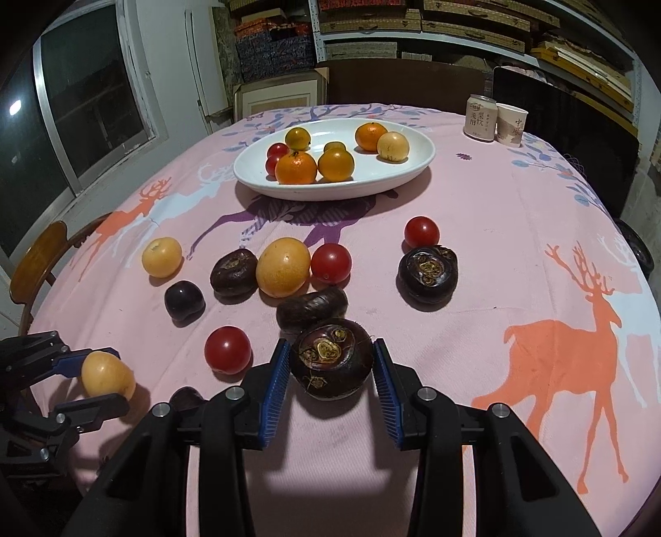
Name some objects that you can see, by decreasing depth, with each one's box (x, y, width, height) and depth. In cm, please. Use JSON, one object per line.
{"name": "white paper cup", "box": [495, 103, 33, 44], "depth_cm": 32.5}
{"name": "red cherry tomato", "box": [267, 143, 22, 14], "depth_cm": 30.7}
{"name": "red cherry tomato", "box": [265, 155, 17, 22], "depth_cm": 28.0}
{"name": "white oval plate", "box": [233, 118, 202, 83], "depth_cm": 27.6}
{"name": "red cherry tomato", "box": [404, 216, 36, 32], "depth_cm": 18.4}
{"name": "dark brown oblong fruit", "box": [210, 248, 47, 50], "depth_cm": 17.6}
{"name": "red cherry tomato", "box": [311, 243, 41, 41], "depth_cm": 17.4}
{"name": "black round fruit", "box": [164, 280, 41, 42], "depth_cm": 16.7}
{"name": "dark brown oblong fruit", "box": [276, 286, 72, 47], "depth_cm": 13.6}
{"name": "red cherry tomato", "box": [204, 326, 48, 49], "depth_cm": 13.5}
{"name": "dark brown oblong fruit", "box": [289, 318, 84, 82], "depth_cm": 10.7}

